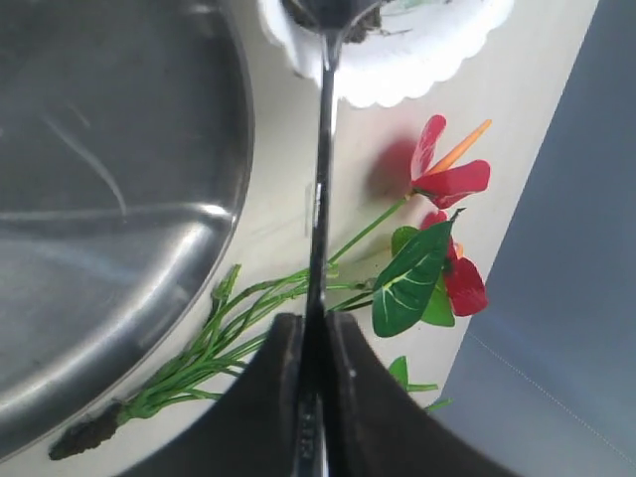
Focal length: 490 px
From the camera's point of view, which is nearer: pixel (73, 142) or pixel (135, 403)? Format: JSON -> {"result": "pixel (73, 142)"}
At what distance from the camera does pixel (559, 399) appear, in centimeters? Format: JSON -> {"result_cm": 97.2}
distance from pixel (280, 117) to pixel (480, 115), in centimeters? Format: JSON -> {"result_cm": 19.6}
How far is pixel (280, 117) from where the picture was taken, in centimeters? Format: JSON -> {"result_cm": 24.4}
Is the camera closer to pixel (633, 386) than to pixel (34, 304)? Format: JSON -> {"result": false}
